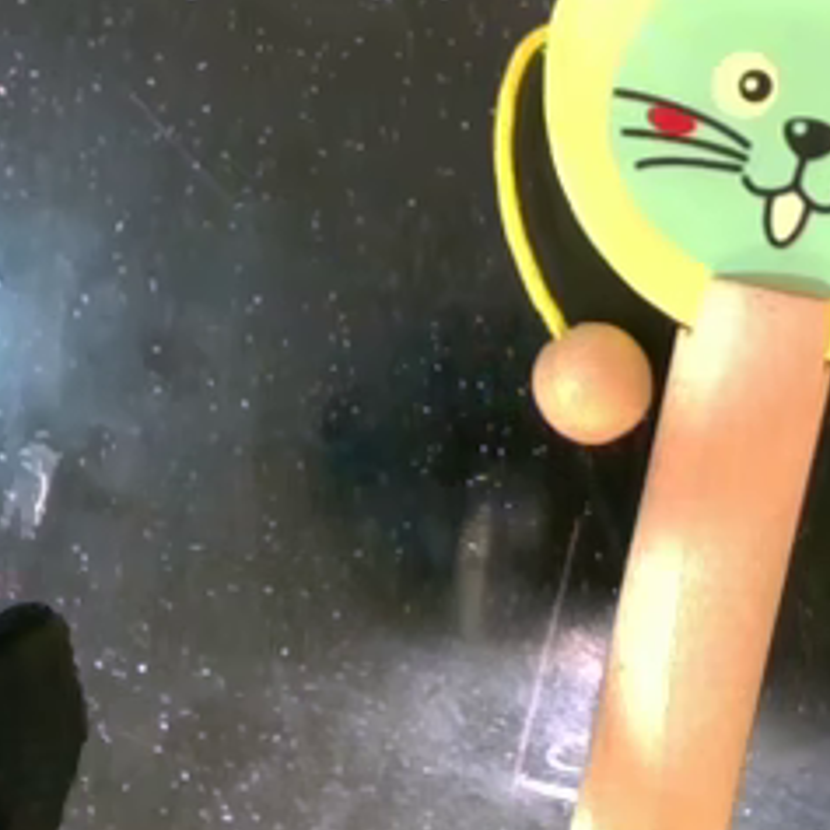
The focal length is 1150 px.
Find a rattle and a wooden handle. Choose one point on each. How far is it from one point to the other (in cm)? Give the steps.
Rattle: at (817, 313), depth: about 10.5 cm
Wooden handle: at (705, 593), depth: about 10.4 cm
Offset across the image: about 2.7 cm
Depth offset = 10.5 - 10.4 = 0.1 cm
Distance = sqrt(offset across the image^2 + depth offset^2) = sqrt(2.7^2 + 0.1^2) = 2.7 cm
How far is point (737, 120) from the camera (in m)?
0.10
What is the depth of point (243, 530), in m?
0.13
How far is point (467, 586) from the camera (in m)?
0.13
